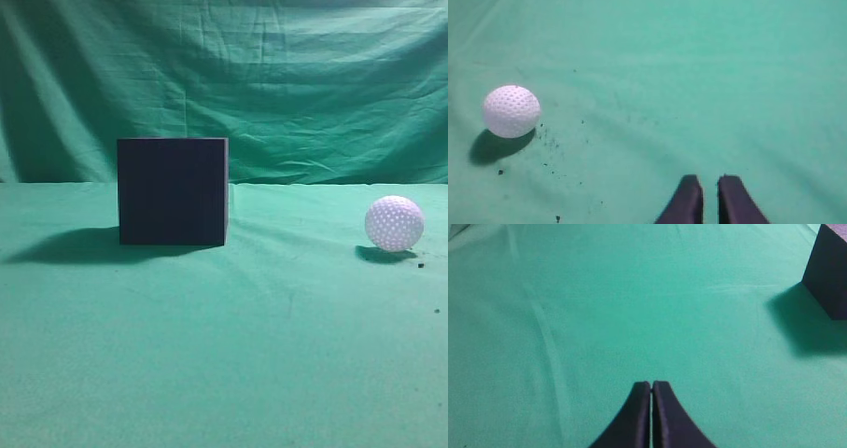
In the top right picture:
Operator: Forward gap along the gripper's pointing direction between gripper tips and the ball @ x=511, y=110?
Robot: ~6.4 inches.
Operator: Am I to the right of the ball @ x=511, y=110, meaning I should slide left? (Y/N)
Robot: Y.
